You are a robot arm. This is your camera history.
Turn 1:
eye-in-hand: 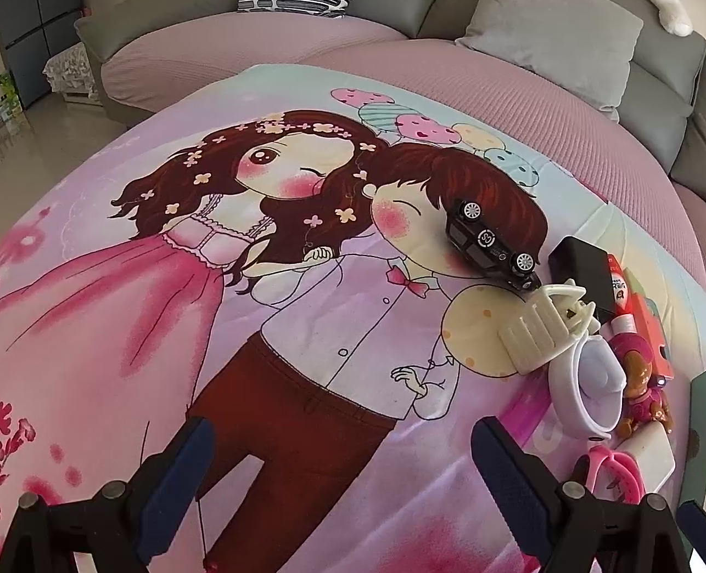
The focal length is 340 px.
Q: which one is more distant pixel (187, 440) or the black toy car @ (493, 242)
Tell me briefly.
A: The black toy car @ (493, 242) lies farther out.
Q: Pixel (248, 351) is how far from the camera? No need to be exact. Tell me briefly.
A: Somewhere near 156 millimetres.
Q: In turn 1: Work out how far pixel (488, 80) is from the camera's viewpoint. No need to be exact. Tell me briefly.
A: Around 462 millimetres.
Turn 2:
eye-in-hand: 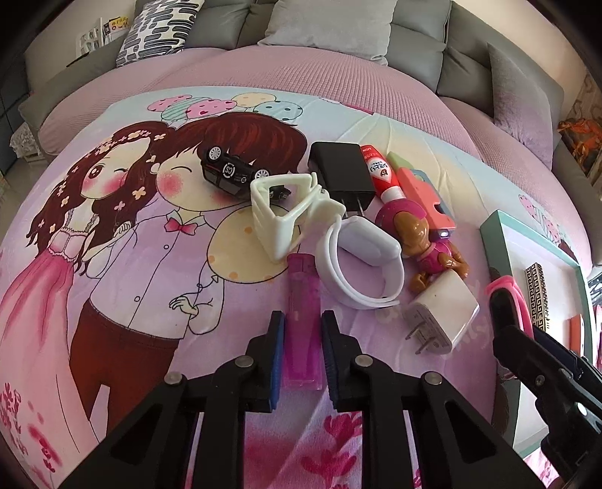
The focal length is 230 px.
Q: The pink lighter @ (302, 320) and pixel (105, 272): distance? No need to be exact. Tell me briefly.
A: I get 144 millimetres.
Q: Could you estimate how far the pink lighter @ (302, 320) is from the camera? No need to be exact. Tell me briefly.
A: 123 millimetres or so.
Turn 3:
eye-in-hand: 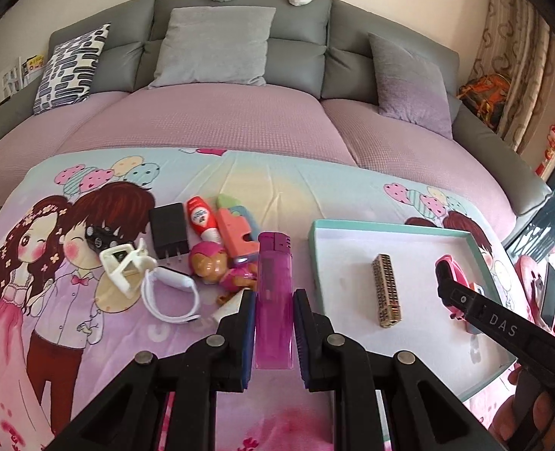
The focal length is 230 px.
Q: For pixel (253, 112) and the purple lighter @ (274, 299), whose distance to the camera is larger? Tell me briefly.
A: Looks like pixel (253, 112).
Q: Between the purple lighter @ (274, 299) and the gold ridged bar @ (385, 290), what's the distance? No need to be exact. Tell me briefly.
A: I get 150 millimetres.
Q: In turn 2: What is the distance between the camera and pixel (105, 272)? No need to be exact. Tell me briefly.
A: Pixel (105, 272) sits about 123 millimetres away.
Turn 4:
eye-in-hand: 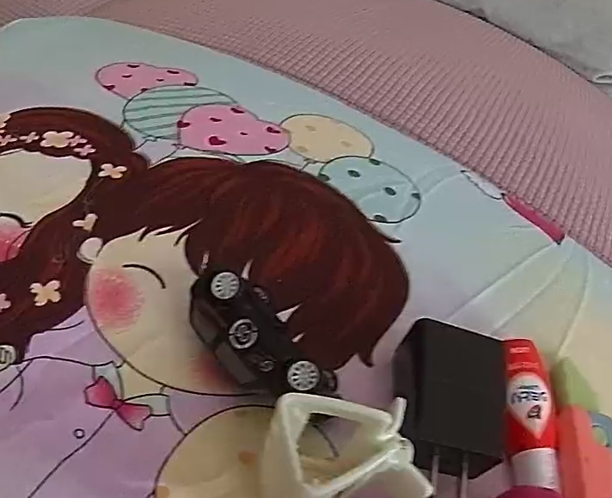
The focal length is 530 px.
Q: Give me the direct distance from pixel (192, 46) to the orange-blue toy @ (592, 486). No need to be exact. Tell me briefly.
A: Approximately 407 millimetres.
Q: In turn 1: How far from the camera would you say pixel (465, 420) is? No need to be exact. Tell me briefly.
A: Approximately 150 millimetres.
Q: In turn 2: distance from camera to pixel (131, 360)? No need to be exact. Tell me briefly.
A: Estimated at 101 millimetres.
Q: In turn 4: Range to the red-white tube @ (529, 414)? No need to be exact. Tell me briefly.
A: It's about 197 millimetres away.
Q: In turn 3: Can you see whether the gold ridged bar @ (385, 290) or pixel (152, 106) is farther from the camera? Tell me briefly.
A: Pixel (152, 106), by depth.
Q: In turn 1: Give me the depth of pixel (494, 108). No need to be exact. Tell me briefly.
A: Its depth is about 396 millimetres.
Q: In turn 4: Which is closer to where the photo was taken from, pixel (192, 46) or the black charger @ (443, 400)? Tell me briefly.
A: I'd say the black charger @ (443, 400).
